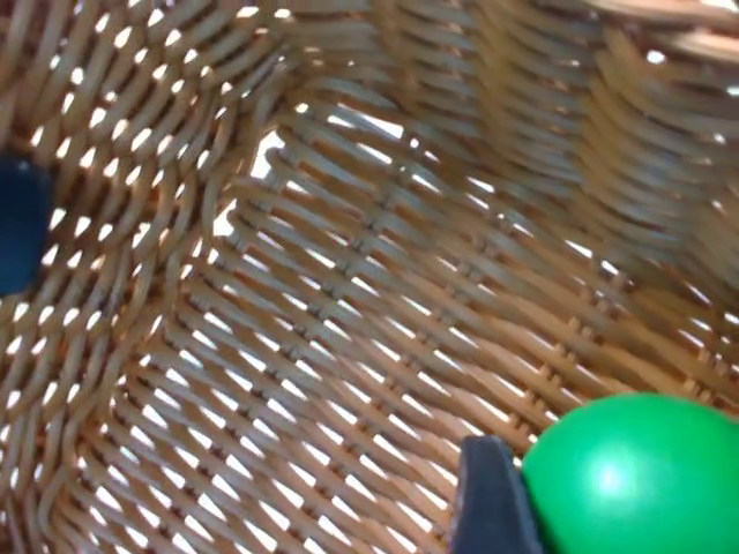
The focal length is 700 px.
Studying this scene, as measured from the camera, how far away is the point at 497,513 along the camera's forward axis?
0.09 metres

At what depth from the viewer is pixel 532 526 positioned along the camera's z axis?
9.0 centimetres

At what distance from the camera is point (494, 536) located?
0.286ft

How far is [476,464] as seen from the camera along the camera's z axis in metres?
0.11
